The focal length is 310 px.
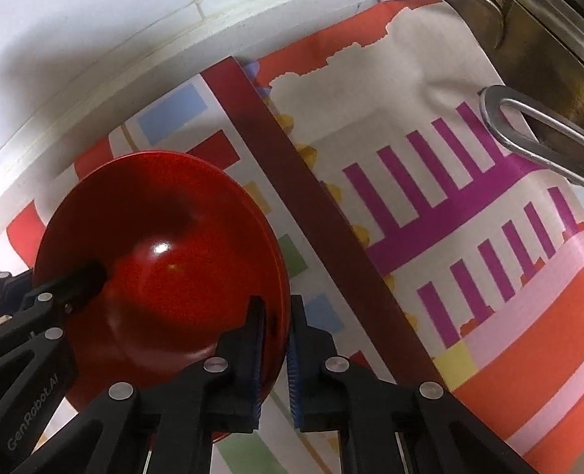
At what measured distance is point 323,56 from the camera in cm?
18.5

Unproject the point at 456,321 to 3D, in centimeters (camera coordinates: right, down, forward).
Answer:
(9.1, 4.8, 15.1)

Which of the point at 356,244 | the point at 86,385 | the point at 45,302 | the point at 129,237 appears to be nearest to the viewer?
the point at 45,302

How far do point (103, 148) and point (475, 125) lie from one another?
0.799 feet

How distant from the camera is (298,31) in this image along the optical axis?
181 mm

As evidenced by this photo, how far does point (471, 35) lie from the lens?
0.129 metres

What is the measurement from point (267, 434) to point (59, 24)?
10.03 inches

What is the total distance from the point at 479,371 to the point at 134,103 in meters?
0.268

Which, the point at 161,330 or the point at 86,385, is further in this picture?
the point at 161,330

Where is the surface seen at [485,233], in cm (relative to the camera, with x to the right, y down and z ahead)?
(11.4, 0.0, 15.8)

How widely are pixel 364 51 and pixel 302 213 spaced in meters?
0.124

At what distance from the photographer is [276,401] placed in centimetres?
15.0

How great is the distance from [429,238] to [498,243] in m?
0.047

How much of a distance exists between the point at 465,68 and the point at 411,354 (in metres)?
0.167

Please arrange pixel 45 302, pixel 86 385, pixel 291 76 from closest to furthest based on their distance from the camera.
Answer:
pixel 45 302
pixel 86 385
pixel 291 76

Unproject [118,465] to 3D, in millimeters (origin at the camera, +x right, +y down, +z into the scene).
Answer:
(-35, 49, 44)

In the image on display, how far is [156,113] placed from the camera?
168 mm

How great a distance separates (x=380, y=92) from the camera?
18.0 cm

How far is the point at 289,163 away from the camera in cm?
17.5

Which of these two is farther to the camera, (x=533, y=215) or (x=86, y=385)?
(x=533, y=215)

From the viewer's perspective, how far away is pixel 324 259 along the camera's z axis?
16.4 centimetres

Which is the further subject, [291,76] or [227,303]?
[291,76]

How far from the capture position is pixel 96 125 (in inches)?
6.49
